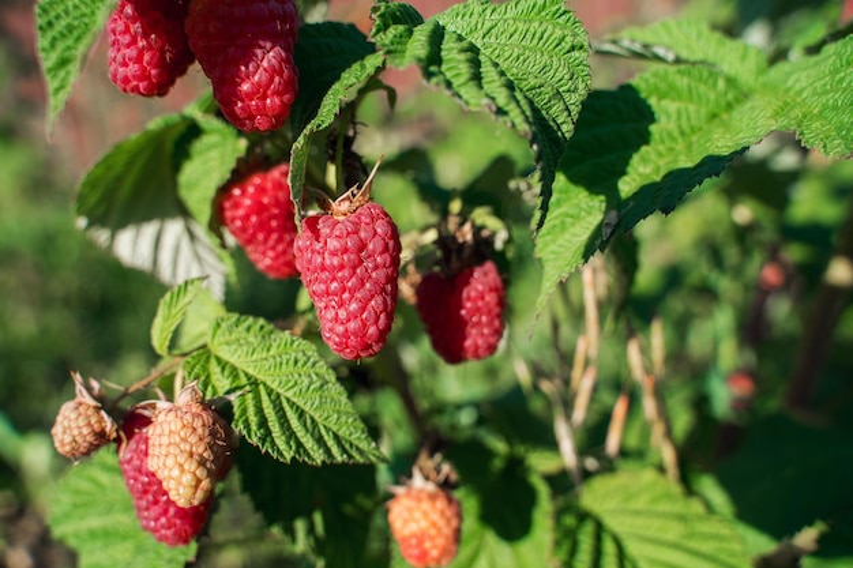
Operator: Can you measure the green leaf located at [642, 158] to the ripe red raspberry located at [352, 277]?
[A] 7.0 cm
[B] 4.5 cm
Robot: [A]
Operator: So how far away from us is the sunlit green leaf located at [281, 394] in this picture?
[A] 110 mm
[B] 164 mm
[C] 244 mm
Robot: [C]
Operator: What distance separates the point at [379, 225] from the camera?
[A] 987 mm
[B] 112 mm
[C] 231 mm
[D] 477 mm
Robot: [C]
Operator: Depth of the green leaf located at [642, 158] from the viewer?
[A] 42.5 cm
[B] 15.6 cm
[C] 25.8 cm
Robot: [C]
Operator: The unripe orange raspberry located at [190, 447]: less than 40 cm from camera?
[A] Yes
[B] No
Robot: [A]
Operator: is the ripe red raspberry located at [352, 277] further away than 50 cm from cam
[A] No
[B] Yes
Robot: [A]
